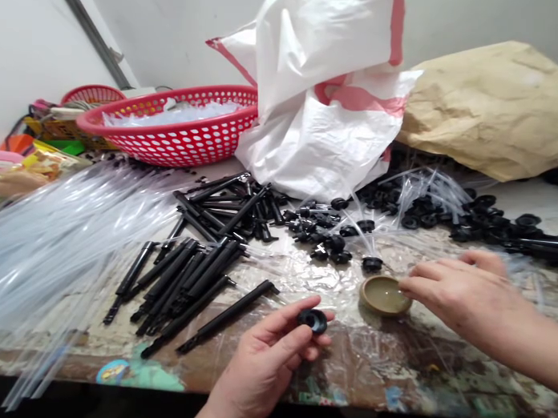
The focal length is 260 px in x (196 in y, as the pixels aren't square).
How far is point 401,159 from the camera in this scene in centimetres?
57.5

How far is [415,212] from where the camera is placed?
0.424m

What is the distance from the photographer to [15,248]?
0.397 m

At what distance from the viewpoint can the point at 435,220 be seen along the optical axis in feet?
1.365

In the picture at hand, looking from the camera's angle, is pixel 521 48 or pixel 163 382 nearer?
pixel 163 382

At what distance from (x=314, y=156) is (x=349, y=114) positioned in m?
0.132

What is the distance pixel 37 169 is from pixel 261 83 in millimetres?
512

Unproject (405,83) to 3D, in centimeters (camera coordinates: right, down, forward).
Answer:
(23.2, -30.4, 45.5)

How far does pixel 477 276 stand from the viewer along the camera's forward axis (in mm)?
220

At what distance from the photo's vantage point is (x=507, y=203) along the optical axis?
1.462 ft

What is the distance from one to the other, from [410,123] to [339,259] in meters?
0.416

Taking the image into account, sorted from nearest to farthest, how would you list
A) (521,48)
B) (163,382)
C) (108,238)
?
(163,382) < (108,238) < (521,48)

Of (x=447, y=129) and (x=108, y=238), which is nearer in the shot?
(x=108, y=238)

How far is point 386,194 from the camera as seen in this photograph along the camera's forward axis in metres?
0.477

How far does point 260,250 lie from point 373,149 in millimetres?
298

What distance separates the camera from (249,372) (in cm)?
22.0

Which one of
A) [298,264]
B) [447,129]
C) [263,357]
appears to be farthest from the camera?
[447,129]

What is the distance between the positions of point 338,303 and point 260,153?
1.273 ft

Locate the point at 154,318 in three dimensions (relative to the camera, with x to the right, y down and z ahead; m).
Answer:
(-0.153, 0.177, 0.318)

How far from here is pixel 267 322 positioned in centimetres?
25.6

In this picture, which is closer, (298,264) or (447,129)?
(298,264)

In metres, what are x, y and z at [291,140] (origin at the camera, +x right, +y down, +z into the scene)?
(0.025, -0.168, 0.468)

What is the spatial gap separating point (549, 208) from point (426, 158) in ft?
0.791
